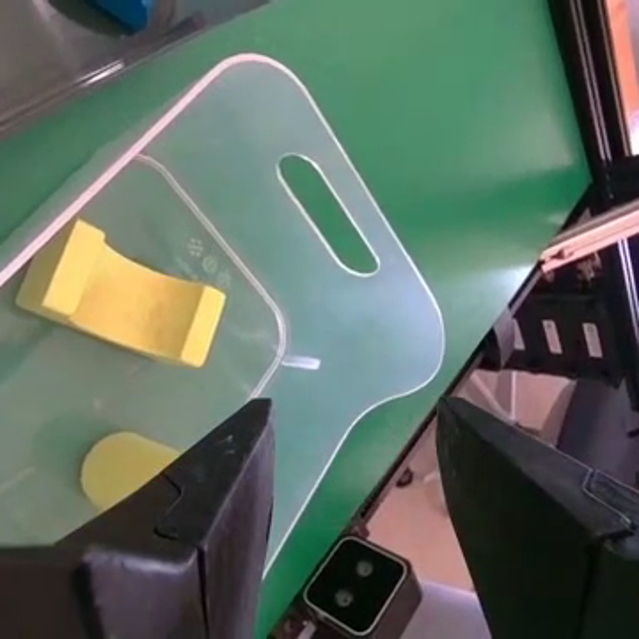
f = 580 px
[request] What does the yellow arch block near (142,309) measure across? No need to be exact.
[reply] It measures about 29 mm.
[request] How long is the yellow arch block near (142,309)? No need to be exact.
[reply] Maybe 65 mm.
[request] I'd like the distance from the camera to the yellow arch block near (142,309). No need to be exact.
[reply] That's 206 mm.
